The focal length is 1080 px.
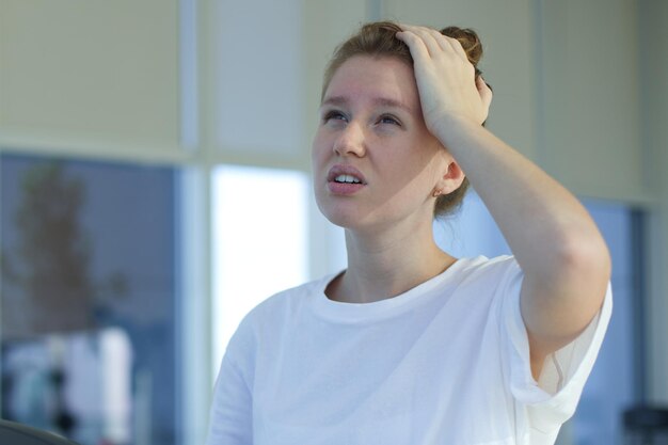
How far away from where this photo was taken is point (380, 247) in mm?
1252

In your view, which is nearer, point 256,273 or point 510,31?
point 510,31

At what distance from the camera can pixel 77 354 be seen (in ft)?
17.3

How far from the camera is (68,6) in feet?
15.9

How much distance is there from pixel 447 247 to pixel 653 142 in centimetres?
466

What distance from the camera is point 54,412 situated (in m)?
5.13

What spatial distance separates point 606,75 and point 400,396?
5445mm

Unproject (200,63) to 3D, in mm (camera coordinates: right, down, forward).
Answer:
(-674, -800, 5418)

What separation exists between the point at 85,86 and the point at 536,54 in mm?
2250

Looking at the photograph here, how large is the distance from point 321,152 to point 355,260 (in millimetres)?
147

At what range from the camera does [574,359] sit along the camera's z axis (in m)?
1.03

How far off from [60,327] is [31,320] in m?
0.17

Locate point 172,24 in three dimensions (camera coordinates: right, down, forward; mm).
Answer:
(-797, -979, 5309)

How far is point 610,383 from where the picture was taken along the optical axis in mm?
6680

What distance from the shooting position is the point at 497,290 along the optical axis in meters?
1.14

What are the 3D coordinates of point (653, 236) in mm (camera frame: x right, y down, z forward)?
(2082, 90, 7016)

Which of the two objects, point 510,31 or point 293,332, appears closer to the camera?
point 293,332

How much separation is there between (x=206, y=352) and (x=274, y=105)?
136 centimetres

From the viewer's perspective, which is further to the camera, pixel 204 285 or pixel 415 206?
pixel 204 285

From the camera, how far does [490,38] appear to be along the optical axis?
3928 millimetres

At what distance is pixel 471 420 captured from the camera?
110 cm

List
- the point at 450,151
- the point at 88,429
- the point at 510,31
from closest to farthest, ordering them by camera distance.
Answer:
the point at 450,151
the point at 510,31
the point at 88,429

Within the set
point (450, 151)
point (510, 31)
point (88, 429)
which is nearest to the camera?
point (450, 151)
